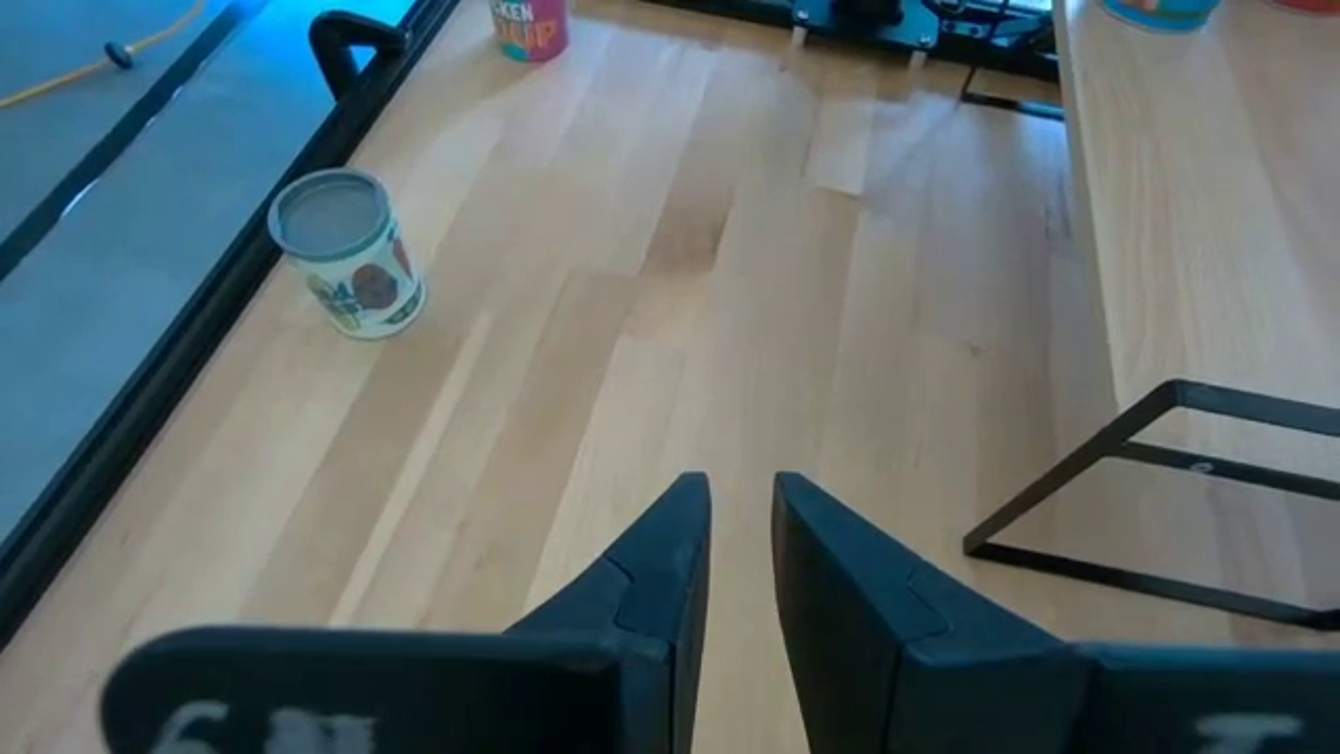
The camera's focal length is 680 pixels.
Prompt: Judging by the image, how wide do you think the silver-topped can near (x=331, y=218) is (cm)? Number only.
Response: 6.2

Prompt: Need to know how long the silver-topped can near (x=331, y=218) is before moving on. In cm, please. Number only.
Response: 10.0

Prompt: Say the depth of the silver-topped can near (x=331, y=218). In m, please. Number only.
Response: 0.383

